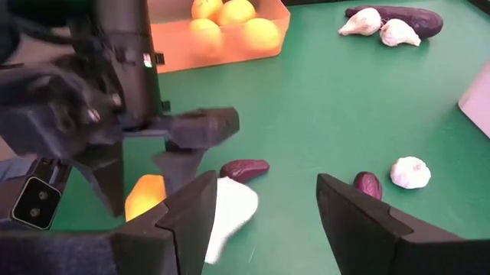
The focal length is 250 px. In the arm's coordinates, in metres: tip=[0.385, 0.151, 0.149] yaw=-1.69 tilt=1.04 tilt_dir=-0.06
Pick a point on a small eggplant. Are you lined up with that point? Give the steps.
Small eggplant: at (366, 182)
Spot straight below the gripper: (274, 261)
Error right in the picture ≈ 0.098 m
Error up in the picture ≈ 0.067 m
Picture right, in the arm's axes = (cos(yaw), sin(yaw)) = (cos(-1.69), sin(-1.69)) = (-0.119, -0.993)
Picture up, in the arm's axes = (-sin(yaw), cos(yaw)) = (0.993, -0.119)
Move = error right * picture right + error up * picture up = 0.098 * (-0.119, -0.993) + 0.067 * (0.993, -0.119) = (0.055, -0.105) m
New position = tip + move = (0.385, 0.151) + (0.055, -0.105) = (0.440, 0.046) m
Distance to move = sqrt(0.055^2 + (-0.105)^2) = 0.119 m
Lined up (within 0.02 m)? 0.119 >= 0.02, so no
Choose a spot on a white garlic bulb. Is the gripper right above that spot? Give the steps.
White garlic bulb: at (410, 172)
Spot straight below the gripper: (274, 261)
Error right in the picture ≈ 0.145 m
Error up in the picture ≈ 0.077 m
Picture right, in the arm's axes = (cos(yaw), sin(yaw)) = (cos(-1.69), sin(-1.69)) = (-0.119, -0.993)
Picture up, in the arm's axes = (-sin(yaw), cos(yaw)) = (0.993, -0.119)
Move = error right * picture right + error up * picture up = 0.145 * (-0.119, -0.993) + 0.077 * (0.993, -0.119) = (0.059, -0.153) m
New position = tip + move = (0.385, 0.151) + (0.059, -0.153) = (0.444, -0.002) m
Distance to move = sqrt(0.059^2 + (-0.153)^2) = 0.164 m
Lined up (within 0.02 m)? 0.164 >= 0.02, so no
